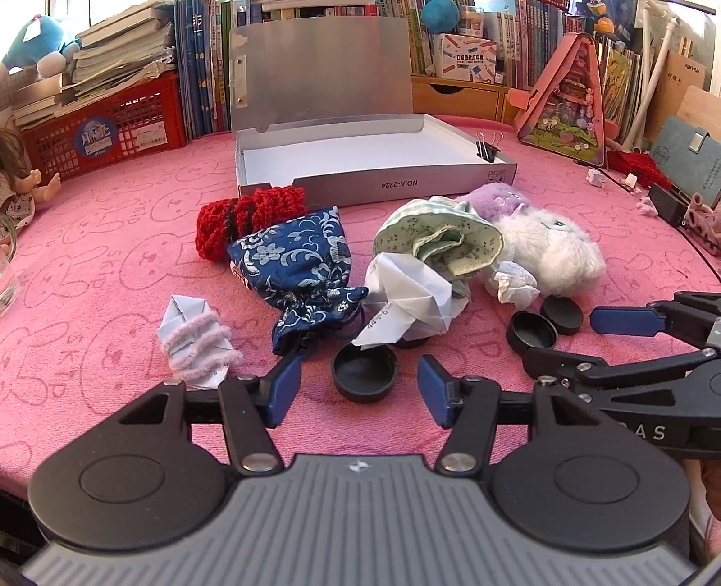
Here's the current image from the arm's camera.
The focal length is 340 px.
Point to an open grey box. (361, 156)
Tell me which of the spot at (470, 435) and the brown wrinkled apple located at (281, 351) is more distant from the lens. Brown wrinkled apple not found
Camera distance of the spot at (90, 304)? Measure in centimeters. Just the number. 20.5
